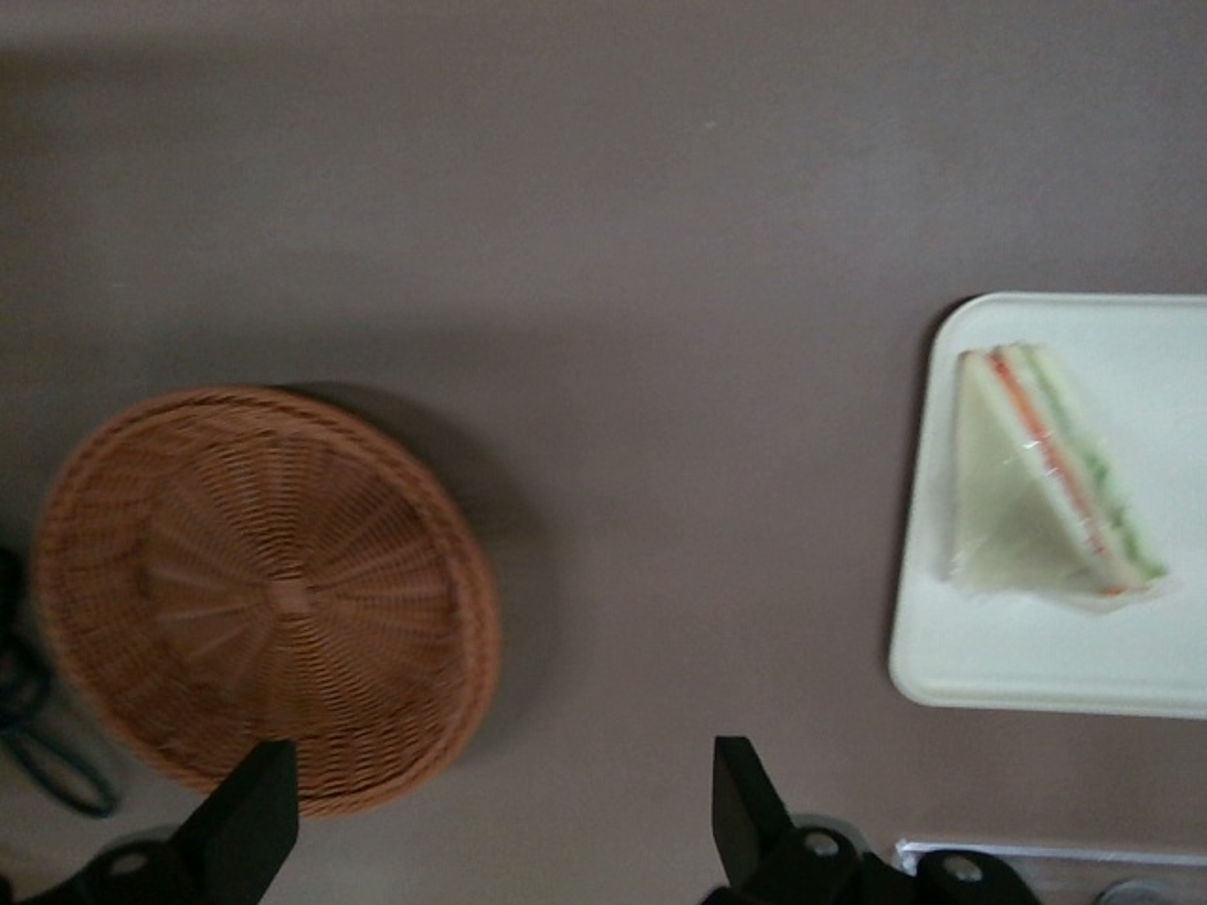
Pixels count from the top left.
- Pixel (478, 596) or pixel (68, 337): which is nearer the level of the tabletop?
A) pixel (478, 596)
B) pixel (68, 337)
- B
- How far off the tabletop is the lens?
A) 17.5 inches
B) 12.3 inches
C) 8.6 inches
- A
